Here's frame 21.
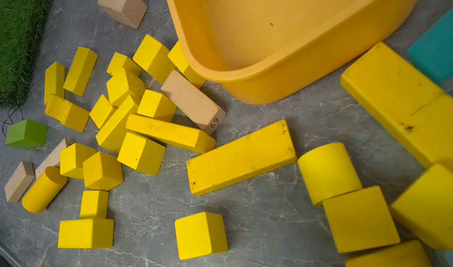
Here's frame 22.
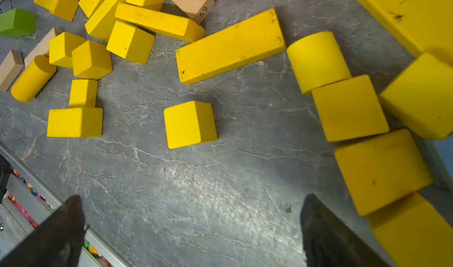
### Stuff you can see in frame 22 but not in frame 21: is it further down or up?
Down

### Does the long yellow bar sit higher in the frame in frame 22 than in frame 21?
Yes

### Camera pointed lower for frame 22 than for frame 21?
Yes

